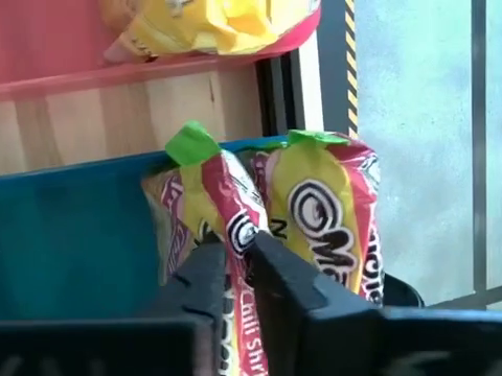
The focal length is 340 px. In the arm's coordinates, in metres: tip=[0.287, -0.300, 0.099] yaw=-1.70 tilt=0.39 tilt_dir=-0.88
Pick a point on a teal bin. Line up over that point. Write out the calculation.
Teal bin: at (23, 240)
Where the gripper would land: (179, 205)
Gap right in the picture ~ -0.087 m
Gap up in the picture ~ -0.017 m
Picture right, in the arm's axes = (cos(yaw), sin(yaw)) = (cos(-1.70), sin(-1.70)) = (-0.129, -0.992)
Picture up, in the arm's axes = (-sin(yaw), cos(yaw)) = (0.992, -0.129)
Move = gap right * picture right + gap up * picture up = -0.087 * (-0.129, -0.992) + (-0.017) * (0.992, -0.129) = (-0.006, 0.088) m
Target = tip + move = (0.287, -0.300) + (-0.006, 0.088) = (0.281, -0.212) m
Length of the move = sqrt((-0.006)**2 + 0.088**2) = 0.088 m
Lined up already (within 0.02 m)? 0.088 >= 0.02, so no
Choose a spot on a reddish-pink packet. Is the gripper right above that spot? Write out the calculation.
Reddish-pink packet: at (217, 198)
Where the gripper would land: (179, 205)
Gap right in the picture ~ -0.007 m, ignoring height (the point only appears right of the landing spot because of the viewpoint)
Gap up in the picture ~ 0.014 m
Picture right, in the arm's axes = (cos(yaw), sin(yaw)) = (cos(-1.70), sin(-1.70)) = (-0.129, -0.992)
Picture up, in the arm's axes = (-sin(yaw), cos(yaw)) = (0.992, -0.129)
Move = gap right * picture right + gap up * picture up = -0.007 * (-0.129, -0.992) + 0.014 * (0.992, -0.129) = (0.015, 0.005) m
Target = tip + move = (0.287, -0.300) + (0.015, 0.005) = (0.302, -0.295) m
Length of the move = sqrt(0.015**2 + 0.005**2) = 0.016 m
Lined up (within 0.02 m)? 0.016 < 0.02, so yes
